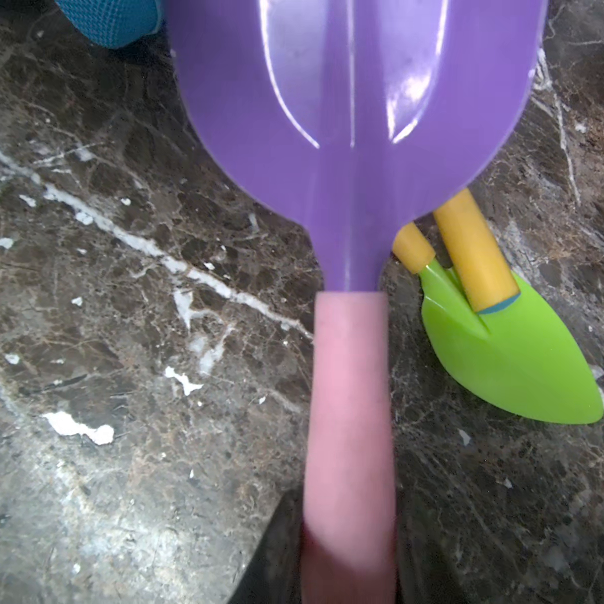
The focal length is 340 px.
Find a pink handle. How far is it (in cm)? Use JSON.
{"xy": [351, 487], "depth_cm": 7.0}
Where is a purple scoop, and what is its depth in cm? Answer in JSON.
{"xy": [422, 66], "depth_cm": 7.8}
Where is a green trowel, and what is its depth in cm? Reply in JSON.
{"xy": [506, 347], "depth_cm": 18.8}
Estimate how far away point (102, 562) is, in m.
0.140
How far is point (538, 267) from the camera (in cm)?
21.3
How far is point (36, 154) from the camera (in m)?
0.178
